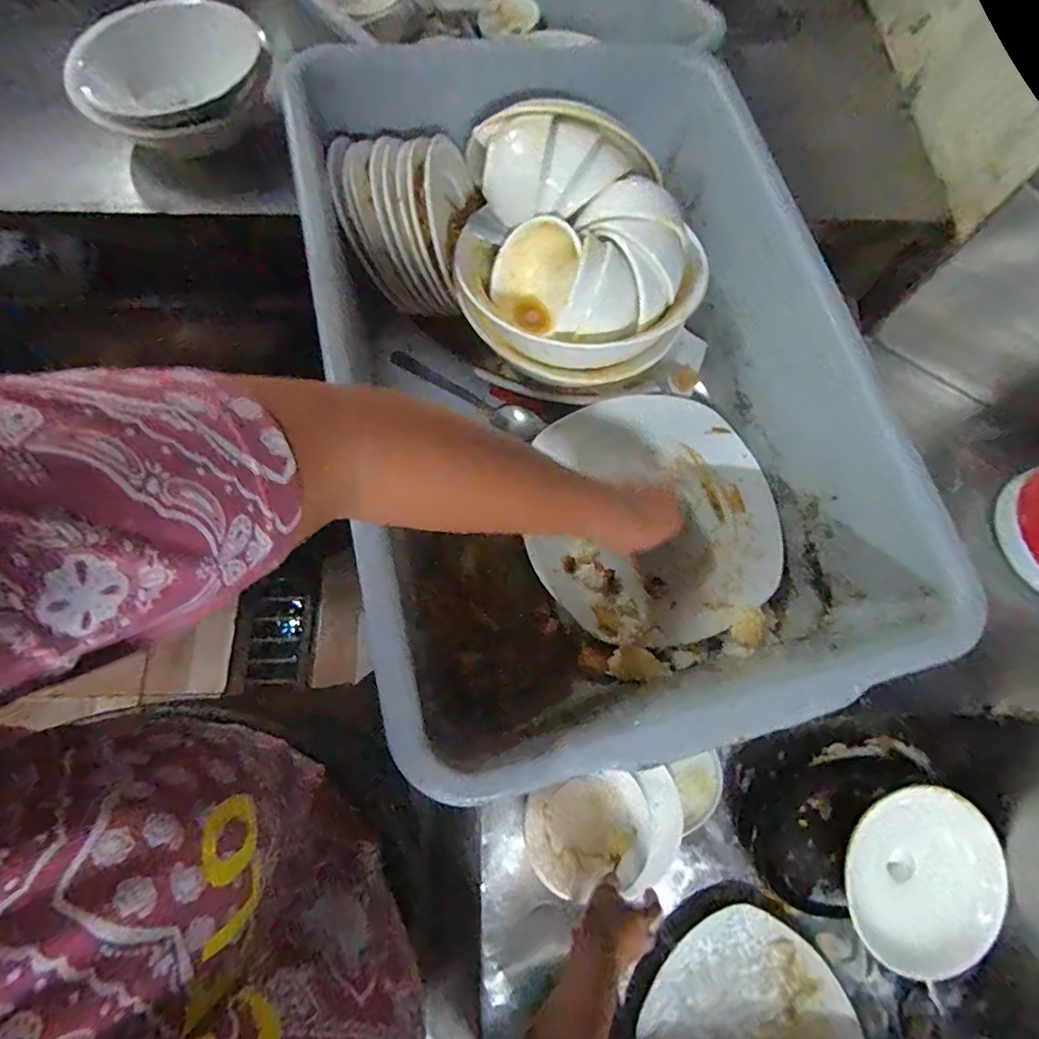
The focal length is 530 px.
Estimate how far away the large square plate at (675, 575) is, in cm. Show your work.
Edges: (525, 538), (783, 538)
Actual span ≈ 25.0 cm
Span in pixels = 783 - 525 = 258 px
Depth = focal length × actual span / span in pixels = 530 × 25.0 / 258 = 51.4 cm
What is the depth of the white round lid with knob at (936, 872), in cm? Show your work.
Edges: (927, 784), (927, 984)
Actual span ≈ 22.6 cm
Span in pixels = 984 - 784 = 200 px
Depth = focal length × actual span / span in pixels = 530 × 22.6 / 200 = 59.9 cm
